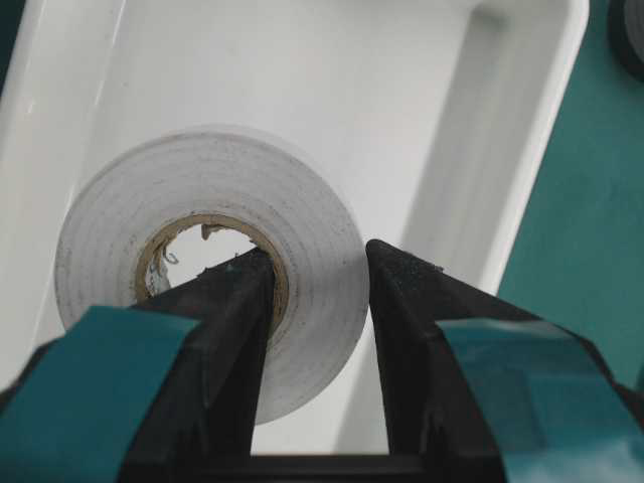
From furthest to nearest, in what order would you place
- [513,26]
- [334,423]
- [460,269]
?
[334,423]
[513,26]
[460,269]

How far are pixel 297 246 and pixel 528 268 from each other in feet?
0.70

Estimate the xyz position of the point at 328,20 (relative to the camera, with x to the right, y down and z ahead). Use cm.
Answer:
(0.8, -10.2, 30.2)

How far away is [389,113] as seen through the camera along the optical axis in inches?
12.02

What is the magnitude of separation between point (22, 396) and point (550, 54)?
24.9 cm

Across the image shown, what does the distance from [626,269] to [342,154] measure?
0.491 ft

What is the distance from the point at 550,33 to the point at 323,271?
19.5 centimetres

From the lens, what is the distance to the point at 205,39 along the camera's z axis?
0.30 meters

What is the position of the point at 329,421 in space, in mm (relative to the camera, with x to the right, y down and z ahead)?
(9, 92, 320)

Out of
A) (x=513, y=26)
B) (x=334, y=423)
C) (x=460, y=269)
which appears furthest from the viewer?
(x=334, y=423)

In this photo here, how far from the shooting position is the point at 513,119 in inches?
11.03

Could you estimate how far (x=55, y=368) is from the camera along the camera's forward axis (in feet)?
0.28

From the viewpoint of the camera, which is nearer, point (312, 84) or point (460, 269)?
point (460, 269)

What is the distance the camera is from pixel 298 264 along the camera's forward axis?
13.0 centimetres

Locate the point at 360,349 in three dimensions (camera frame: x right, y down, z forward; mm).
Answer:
(24, 56, 316)

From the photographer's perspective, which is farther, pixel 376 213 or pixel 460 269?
pixel 376 213

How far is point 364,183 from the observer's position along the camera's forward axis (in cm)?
30.8

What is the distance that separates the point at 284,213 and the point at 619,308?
0.25m

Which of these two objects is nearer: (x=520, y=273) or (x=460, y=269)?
(x=460, y=269)

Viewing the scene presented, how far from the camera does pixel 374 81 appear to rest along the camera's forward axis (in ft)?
1.00

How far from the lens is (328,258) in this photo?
0.13 metres

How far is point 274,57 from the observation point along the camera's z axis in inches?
11.96
